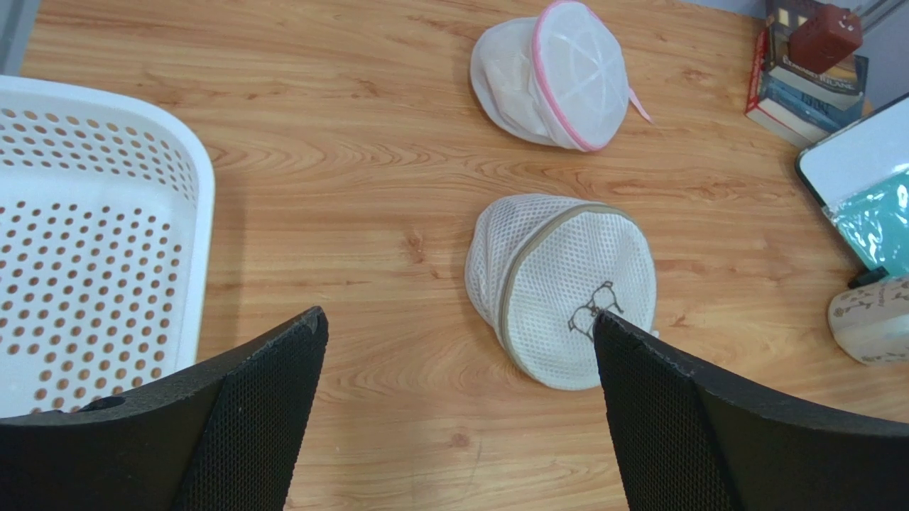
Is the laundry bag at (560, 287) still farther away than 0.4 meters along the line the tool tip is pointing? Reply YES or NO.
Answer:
NO
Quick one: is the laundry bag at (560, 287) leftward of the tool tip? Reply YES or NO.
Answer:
NO
